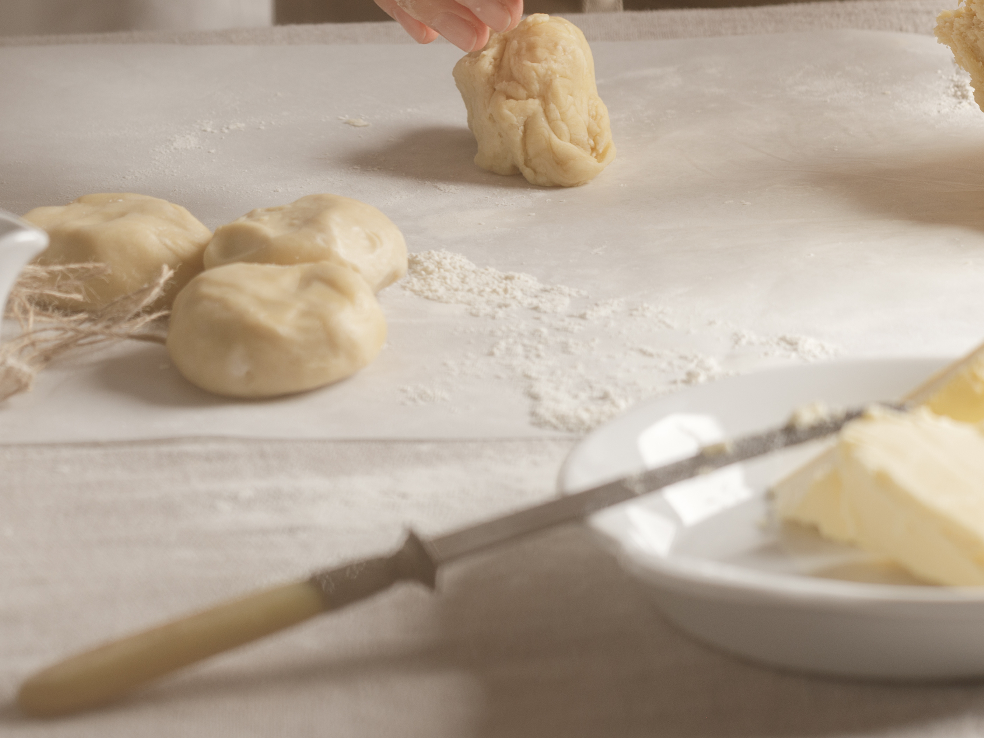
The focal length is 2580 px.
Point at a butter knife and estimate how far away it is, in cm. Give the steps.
Location: (362, 584)
Edges: (16, 703), (863, 407)
Size in pixels = √((863 − 16)² + (703 − 407)²) = 897 px
True size ≈ 22.5 cm
Depth = focal length × true size / size in pixels = 2580 × 22.5 / 897 = 64.7 cm
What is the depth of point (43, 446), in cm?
78.6
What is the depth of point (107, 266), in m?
0.88
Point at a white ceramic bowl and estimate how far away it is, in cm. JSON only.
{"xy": [929, 624], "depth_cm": 62.2}
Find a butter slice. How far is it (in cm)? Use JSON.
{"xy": [983, 501], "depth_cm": 63.9}
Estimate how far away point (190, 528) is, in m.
0.74
